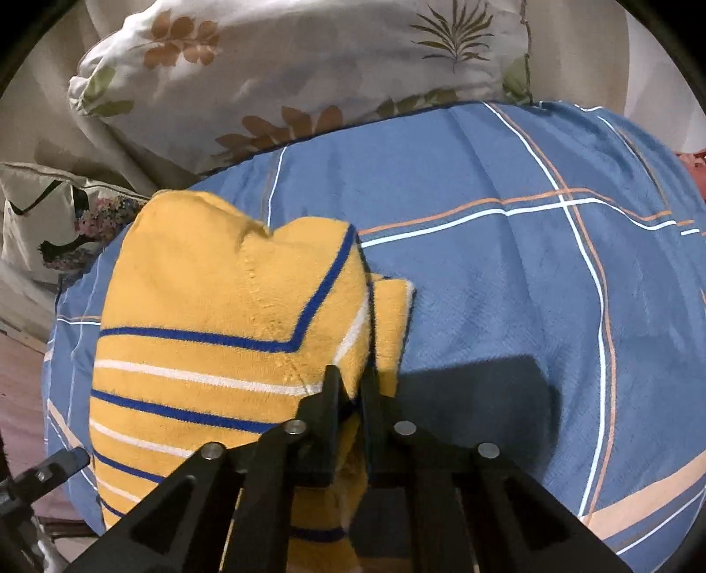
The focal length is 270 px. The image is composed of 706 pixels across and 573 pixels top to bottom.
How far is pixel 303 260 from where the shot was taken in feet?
0.42

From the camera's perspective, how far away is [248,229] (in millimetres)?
149

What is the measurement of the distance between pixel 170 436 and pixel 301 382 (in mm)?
69

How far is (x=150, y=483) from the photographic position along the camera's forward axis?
0.08m

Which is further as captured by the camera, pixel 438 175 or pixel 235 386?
pixel 438 175

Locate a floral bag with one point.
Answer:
(53, 221)

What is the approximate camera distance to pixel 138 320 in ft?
0.37

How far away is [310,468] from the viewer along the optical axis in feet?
0.20

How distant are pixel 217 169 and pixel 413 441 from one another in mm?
356

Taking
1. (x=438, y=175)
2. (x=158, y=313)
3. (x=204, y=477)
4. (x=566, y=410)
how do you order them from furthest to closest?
(x=438, y=175)
(x=158, y=313)
(x=566, y=410)
(x=204, y=477)

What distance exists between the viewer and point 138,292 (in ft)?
0.41

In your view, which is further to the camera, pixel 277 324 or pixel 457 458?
pixel 277 324

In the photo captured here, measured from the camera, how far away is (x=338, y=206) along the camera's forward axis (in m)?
0.18

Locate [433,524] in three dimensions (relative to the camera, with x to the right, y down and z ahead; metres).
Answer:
(0.018, 0.047, 0.041)

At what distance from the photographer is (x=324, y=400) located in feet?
0.29

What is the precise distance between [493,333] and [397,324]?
0.05 meters

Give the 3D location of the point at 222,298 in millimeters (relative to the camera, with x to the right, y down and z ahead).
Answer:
(-60, -2, 118)

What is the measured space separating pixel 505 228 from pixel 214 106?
0.27 m
